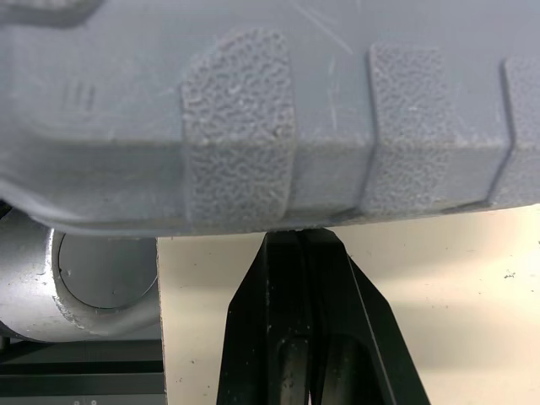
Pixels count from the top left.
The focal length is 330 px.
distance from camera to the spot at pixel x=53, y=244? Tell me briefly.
Roughly 17.6 centimeters from the viewpoint.
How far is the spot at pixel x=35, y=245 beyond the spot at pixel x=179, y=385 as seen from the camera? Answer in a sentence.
The gap is 5.6 centimeters.
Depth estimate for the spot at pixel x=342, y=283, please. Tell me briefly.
Depth: 6.5 centimeters.
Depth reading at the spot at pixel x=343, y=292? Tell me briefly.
6.3 centimeters, roughly.
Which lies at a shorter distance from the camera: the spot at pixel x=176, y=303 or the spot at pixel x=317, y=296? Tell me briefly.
Looks like the spot at pixel x=317, y=296.
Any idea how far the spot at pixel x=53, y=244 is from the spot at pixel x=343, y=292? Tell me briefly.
~17.3 centimeters
